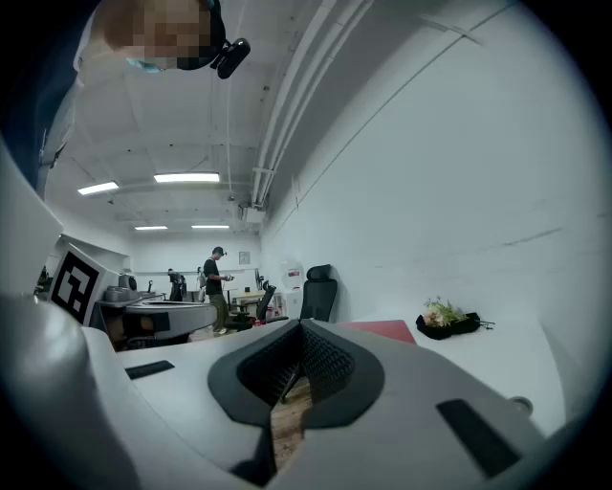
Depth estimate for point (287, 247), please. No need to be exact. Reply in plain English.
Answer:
Roughly 2.6 meters from the viewpoint.
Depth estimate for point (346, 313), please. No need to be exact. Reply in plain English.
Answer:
Roughly 1.2 meters from the viewpoint.
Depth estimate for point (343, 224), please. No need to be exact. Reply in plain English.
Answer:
Roughly 1.2 meters from the viewpoint.
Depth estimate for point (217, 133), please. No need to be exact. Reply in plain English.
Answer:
Roughly 2.0 meters from the viewpoint.
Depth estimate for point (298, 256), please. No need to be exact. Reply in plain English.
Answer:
Roughly 2.1 meters from the viewpoint.
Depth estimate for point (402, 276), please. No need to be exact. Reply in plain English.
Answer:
Roughly 0.8 meters from the viewpoint.
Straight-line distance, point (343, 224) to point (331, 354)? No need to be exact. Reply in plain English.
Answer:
Straight line: 1.3 meters.
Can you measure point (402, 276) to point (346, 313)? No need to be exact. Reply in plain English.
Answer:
It comes to 0.6 meters.
